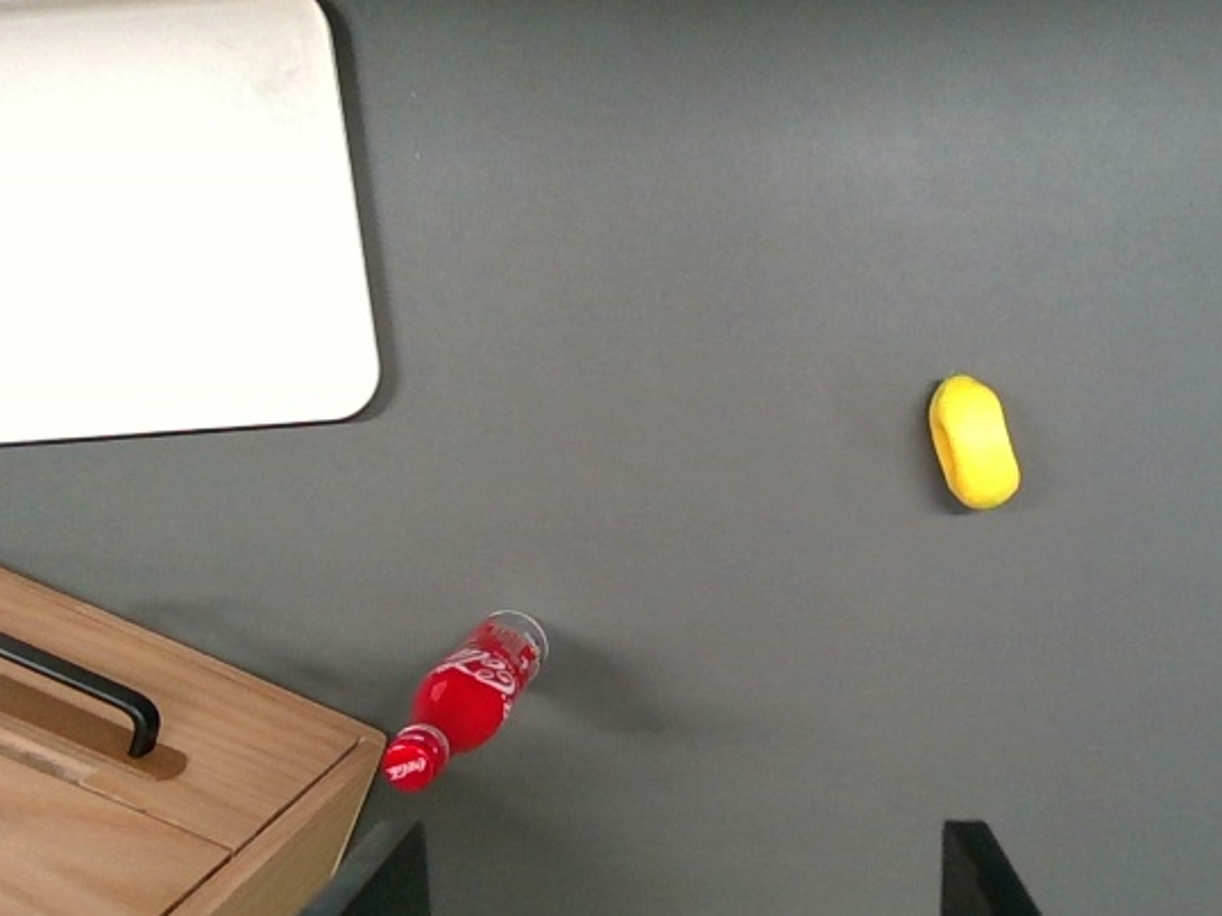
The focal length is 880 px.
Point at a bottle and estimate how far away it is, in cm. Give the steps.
Pixel: (463, 701)
Endpoints: (427, 678), (499, 725)
Apparent size = sqrt((499 - 427)^2 + (725 - 678)^2) = 86 px
True size ≈ 5.0 cm
Distance from the camera = focal length * true size / apparent size = 880 * 5.0 / 86 = 51.2 cm
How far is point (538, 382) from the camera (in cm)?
57.9
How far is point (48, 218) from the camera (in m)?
0.563
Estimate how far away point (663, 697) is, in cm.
62.0
